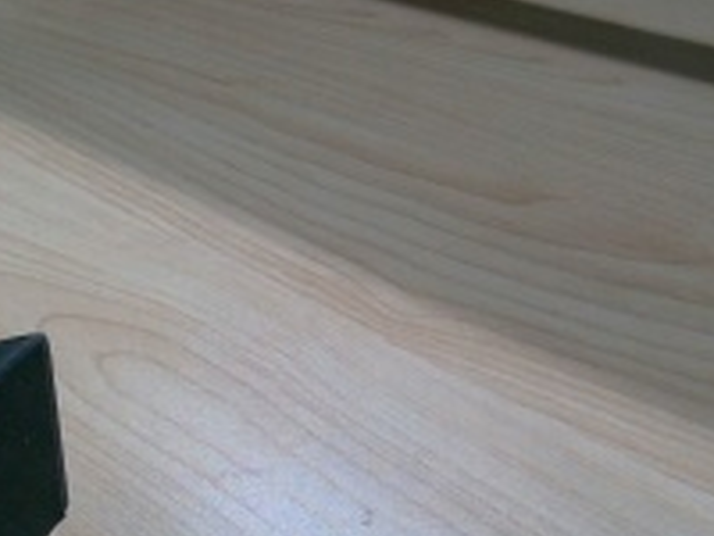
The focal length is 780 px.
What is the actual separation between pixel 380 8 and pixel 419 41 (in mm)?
56

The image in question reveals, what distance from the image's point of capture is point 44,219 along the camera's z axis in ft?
0.98

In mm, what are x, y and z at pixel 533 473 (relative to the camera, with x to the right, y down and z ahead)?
(48, 56, 209)

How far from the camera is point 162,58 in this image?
1.400ft

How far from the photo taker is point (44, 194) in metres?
0.32

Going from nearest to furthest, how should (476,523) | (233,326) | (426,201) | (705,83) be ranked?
(476,523) < (233,326) < (426,201) < (705,83)

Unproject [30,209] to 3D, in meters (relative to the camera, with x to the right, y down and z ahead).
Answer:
(-0.128, -0.023, 0.305)

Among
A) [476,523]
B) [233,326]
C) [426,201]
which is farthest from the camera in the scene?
[426,201]

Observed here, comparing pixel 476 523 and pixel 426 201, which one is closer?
pixel 476 523

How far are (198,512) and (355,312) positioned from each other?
9.0 cm

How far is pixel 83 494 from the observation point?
19.9 centimetres

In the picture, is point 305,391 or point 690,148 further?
point 690,148

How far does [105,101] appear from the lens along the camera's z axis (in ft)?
1.25

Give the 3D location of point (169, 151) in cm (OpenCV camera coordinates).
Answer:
(-8.2, -5.1, 34.4)

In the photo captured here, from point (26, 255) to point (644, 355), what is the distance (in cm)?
21.7

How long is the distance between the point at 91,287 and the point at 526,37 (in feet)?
1.02

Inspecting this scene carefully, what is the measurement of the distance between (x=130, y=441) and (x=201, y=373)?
0.03m

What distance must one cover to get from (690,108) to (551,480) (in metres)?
0.26

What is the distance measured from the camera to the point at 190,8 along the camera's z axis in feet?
1.60

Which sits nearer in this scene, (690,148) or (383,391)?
(383,391)

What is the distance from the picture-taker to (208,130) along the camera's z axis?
1.187 ft

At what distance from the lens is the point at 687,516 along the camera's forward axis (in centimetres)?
19.9

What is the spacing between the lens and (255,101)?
38.9 cm
